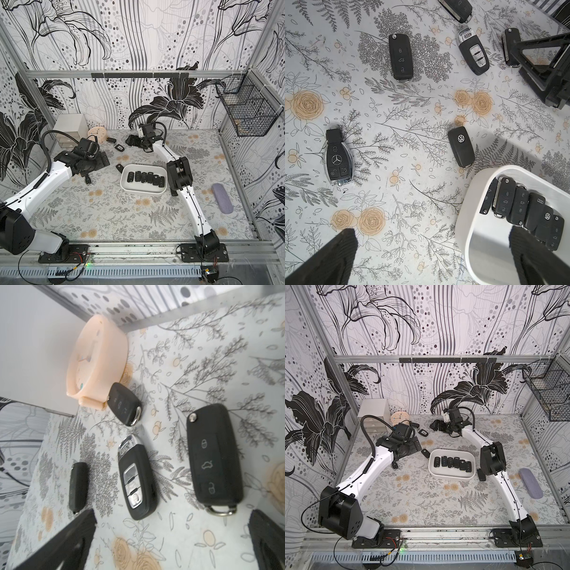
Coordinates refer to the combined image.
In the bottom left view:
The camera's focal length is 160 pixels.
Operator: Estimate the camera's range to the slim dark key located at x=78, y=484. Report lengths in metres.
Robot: Roughly 0.248 m.
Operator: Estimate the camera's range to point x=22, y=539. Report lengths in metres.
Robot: Roughly 0.471 m.
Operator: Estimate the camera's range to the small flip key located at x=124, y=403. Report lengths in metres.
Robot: Roughly 0.193 m.
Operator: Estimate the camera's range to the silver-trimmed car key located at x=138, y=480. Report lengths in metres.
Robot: Roughly 0.154 m.
